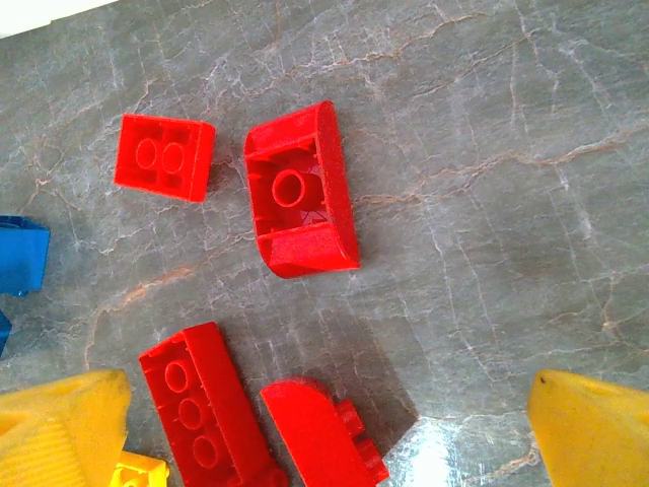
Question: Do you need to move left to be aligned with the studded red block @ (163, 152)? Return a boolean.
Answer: true

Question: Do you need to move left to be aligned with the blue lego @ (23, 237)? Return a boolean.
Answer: true

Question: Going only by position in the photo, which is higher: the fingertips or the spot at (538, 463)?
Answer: the fingertips

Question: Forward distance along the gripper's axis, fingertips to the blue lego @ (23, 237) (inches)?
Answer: 5.3 in

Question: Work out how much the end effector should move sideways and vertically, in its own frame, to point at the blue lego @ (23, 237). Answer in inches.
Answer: left by 6.9 in, down by 1.0 in

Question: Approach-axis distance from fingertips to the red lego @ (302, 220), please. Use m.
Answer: 0.065 m

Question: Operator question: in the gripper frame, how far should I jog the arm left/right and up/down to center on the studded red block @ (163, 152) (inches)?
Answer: left by 2.7 in, up by 1.3 in

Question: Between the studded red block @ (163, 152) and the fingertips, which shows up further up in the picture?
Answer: the studded red block @ (163, 152)

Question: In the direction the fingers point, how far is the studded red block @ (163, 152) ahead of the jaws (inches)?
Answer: 3.8 in

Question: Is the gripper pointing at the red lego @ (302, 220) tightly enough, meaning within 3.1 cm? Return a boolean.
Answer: true

